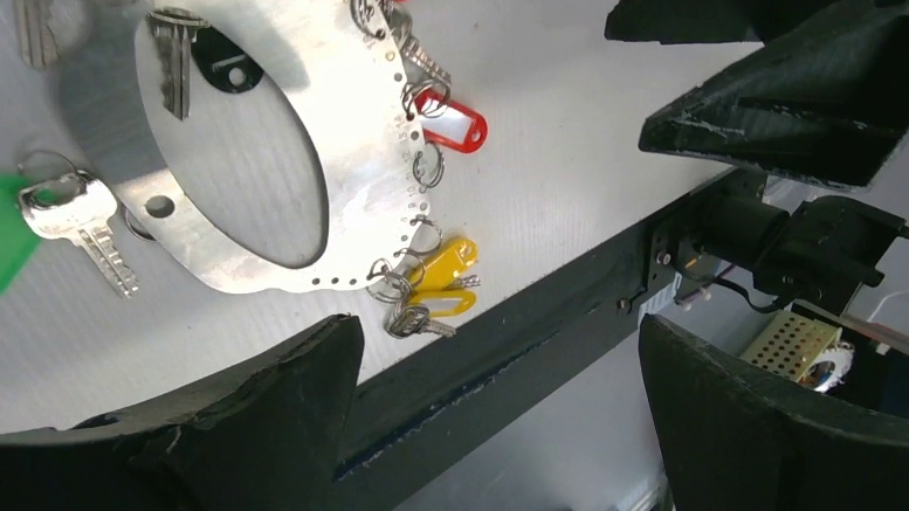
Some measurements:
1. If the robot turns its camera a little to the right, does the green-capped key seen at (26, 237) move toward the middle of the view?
No
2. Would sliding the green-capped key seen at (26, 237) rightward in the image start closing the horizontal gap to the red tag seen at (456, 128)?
Yes
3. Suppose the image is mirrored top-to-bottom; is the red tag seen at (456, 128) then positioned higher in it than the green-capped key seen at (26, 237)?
No
